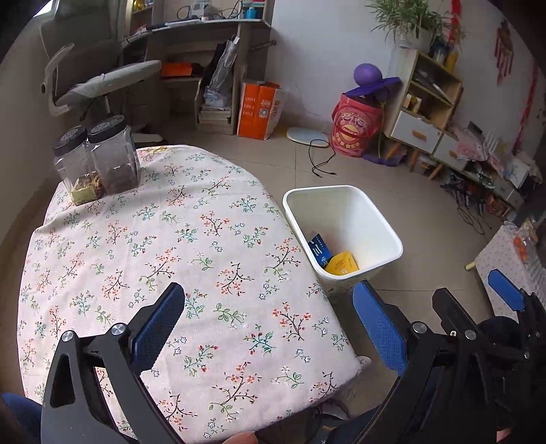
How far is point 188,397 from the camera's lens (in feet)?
0.590

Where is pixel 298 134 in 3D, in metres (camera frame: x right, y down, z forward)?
(0.188, -0.578, 1.232)

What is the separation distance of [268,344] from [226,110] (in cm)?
117.8

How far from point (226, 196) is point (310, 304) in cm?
26.0

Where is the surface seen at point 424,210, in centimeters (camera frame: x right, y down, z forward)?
(87.3, -9.0, 94.5)

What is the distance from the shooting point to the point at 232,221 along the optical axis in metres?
0.374

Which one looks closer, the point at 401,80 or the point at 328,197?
the point at 328,197

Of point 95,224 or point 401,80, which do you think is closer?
point 95,224

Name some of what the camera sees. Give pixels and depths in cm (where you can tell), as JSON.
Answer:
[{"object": "white waste bin", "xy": [342, 209], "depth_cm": 51.5}, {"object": "yellow packet", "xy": [341, 264], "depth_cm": 49.3}, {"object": "blue carton", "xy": [319, 251]}, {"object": "floral-cloth table", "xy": [204, 239], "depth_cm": 34.2}]

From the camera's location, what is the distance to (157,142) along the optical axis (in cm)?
96.5

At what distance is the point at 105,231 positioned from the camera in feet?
1.044

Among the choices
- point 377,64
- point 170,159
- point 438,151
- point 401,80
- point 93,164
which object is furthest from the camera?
point 438,151

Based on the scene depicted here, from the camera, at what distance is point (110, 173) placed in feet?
1.153

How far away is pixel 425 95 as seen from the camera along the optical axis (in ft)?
2.739

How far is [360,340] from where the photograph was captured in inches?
19.21

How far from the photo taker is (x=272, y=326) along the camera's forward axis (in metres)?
0.261

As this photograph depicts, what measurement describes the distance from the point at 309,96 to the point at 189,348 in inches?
56.31

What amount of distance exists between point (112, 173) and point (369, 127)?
3.998 feet
